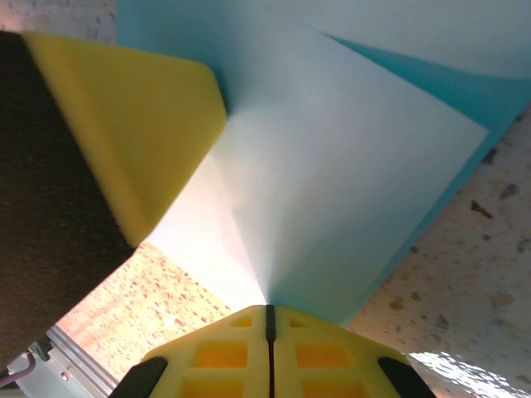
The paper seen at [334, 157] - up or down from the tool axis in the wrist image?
Move up in the image.
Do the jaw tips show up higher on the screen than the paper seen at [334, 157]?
No.
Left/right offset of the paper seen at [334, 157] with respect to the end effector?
Roughly 1.3cm right.
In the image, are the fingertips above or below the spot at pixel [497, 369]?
The fingertips appear above the spot at pixel [497, 369] in the image.
